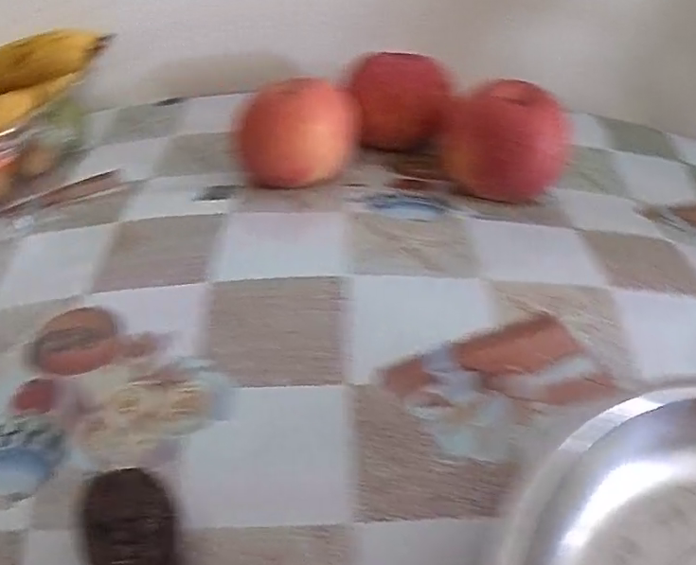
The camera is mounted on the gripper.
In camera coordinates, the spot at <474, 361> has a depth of 24 centimeters.
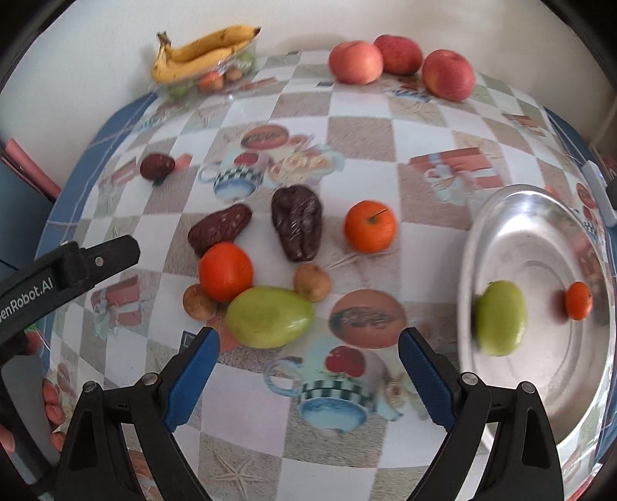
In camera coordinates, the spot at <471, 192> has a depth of 17 centimeters.
